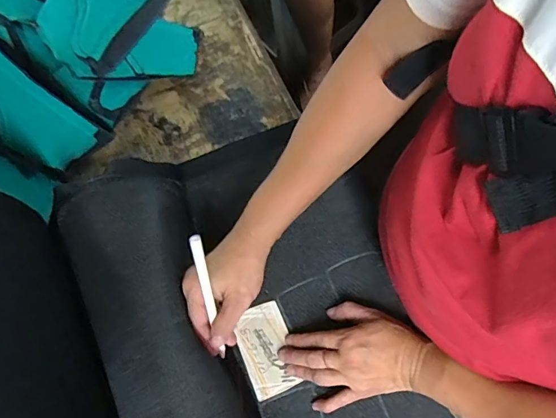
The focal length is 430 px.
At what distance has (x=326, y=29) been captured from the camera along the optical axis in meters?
1.18

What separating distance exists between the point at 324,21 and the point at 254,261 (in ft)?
3.11

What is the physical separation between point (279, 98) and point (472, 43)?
1.070ft

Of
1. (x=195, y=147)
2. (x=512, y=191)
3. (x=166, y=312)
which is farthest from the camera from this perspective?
(x=195, y=147)

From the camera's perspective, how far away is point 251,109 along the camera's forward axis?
55.5 centimetres

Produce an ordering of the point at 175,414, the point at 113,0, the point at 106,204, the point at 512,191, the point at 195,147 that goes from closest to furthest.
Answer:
the point at 512,191 < the point at 175,414 < the point at 106,204 < the point at 113,0 < the point at 195,147

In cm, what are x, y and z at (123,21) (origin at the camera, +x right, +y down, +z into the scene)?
(-16.0, -19.2, 49.0)

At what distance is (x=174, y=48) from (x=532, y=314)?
1.668 feet

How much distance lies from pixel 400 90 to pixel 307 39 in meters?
1.00

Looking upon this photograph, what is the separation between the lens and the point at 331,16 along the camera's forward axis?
1.14 metres

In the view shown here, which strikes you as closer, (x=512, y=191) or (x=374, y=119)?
(x=512, y=191)

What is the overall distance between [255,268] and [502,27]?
25.5 centimetres

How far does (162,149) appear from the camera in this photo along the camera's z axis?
0.55m

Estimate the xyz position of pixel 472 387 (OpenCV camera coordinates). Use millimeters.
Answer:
(166, 151, 340)

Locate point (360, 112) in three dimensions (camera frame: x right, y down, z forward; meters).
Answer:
(0.070, -0.080, 0.374)

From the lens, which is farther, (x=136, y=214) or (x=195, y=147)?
(x=195, y=147)

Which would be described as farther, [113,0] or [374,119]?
[113,0]

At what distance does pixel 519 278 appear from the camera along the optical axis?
23.8 cm

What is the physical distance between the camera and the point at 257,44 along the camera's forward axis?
22.80 inches

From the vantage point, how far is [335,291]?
46.3cm

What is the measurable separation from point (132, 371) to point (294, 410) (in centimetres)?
17.3

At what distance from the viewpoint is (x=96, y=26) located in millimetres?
486

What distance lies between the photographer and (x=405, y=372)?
1.285ft
